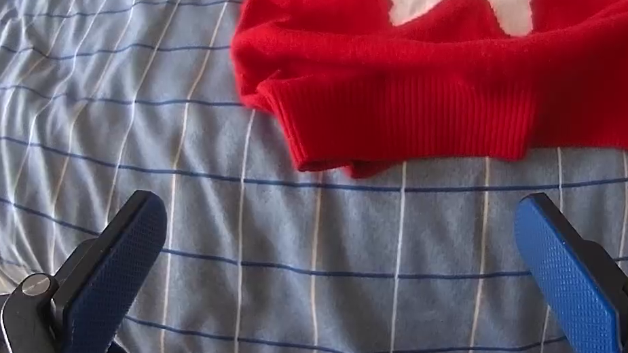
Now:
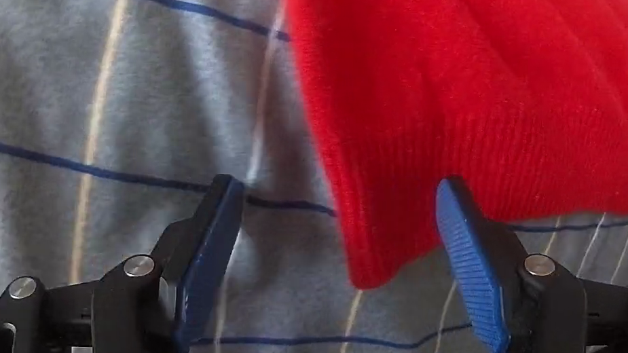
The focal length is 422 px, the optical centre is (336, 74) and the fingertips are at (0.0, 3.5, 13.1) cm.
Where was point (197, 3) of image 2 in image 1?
[205, 173]
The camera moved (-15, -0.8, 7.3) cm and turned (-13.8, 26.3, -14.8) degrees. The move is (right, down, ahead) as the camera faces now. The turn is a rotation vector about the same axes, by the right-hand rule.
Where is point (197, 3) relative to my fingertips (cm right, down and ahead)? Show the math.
Same point in image 1: (205, 173)
Lens distortion: small
Corrected for the turn = (205, 173) rotated by (13.8, -26.3, 14.8) degrees = (-73, 6)
Parallax in x = -73 - 197 = -270 px
Pixels from centre = -73 - 336 = -409 px
Depth = (focal length * move right - pixels from centre * move ahead) / parallax = (422 * (-15) - (-409) * 7.3) / (-270) = (-6330 - (-2985.7)) / (-270) = -3344.3 / (-270) = 12.4 cm
Right of the camera: about -4.3 cm
Down from the camera: about -2.2 cm
Offset = (right, down, depth) - fingertips = (-4.3, -2.2, 12.4) - (0.0, 3.5, 13.1) = (-4.3, -5.7, -0.7) cm
Would the fingertips close on that exact spot? no
